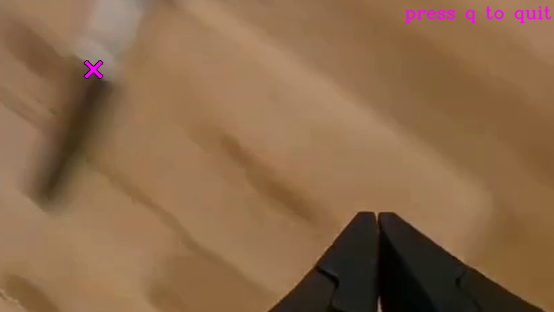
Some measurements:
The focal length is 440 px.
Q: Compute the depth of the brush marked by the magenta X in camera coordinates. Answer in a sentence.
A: That's 19.6 centimetres.
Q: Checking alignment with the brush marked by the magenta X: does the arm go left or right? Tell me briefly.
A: Easy: left.
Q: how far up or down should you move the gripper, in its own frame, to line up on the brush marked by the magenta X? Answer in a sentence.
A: The brush marked by the magenta X is 2.2 centimetres up.
